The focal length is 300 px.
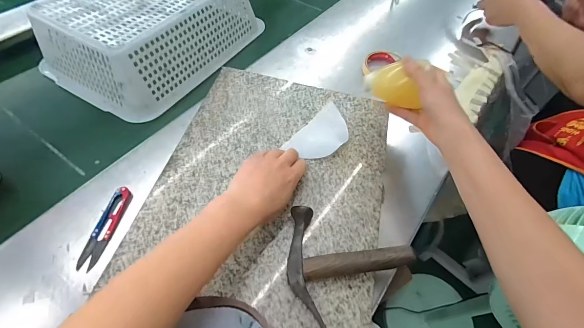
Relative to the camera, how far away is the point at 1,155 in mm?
494

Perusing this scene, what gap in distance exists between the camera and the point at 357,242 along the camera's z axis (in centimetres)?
37.6

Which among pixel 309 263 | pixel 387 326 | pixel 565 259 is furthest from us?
pixel 387 326

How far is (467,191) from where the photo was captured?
32.0cm

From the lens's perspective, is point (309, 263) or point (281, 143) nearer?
point (309, 263)

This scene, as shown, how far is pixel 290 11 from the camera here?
0.749 meters

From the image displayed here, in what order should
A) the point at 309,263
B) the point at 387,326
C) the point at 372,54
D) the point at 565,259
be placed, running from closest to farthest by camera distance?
the point at 565,259
the point at 309,263
the point at 372,54
the point at 387,326

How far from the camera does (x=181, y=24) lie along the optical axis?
54.1 cm

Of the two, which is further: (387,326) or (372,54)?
(387,326)

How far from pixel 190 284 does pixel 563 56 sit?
67.6 centimetres

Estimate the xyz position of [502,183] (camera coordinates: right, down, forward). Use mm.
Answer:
(215, 20, 296)

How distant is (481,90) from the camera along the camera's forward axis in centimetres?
57.2

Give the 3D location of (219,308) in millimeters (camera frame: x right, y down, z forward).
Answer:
(-73, 149, 316)

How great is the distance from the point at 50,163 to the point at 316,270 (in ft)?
1.551

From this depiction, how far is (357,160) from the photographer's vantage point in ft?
1.456

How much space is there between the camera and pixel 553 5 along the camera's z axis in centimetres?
134.3

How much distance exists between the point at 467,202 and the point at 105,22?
610 millimetres

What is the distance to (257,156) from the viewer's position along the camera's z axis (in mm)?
373

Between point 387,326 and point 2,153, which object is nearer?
point 2,153

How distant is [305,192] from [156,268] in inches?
8.90

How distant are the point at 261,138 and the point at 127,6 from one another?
36.0 cm

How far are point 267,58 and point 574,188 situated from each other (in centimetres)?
70.0

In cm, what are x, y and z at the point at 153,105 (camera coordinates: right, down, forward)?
(-24.4, -10.4, 54.6)
